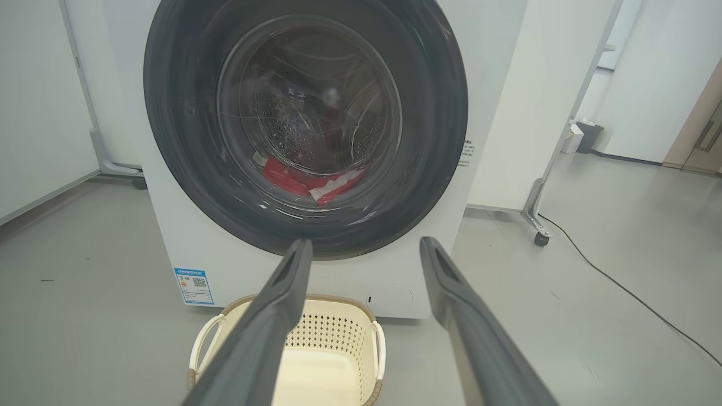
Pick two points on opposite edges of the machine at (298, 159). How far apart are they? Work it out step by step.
Actual size ≈ 51.2 cm
Edge pixels: (141, 159), (478, 159)
Size in the image = 478 − 141 = 337 px
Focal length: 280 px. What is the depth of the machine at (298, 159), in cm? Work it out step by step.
Distance = focal length × actual size / size in the image = 280 × 51.2 / 337 = 42.5 cm
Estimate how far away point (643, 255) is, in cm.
100.2
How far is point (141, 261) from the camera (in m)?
0.658
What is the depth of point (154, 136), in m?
0.376
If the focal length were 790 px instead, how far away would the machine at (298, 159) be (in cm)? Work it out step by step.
Distance = focal length × actual size / size in the image = 790 × 51.2 / 337 = 120.0 cm
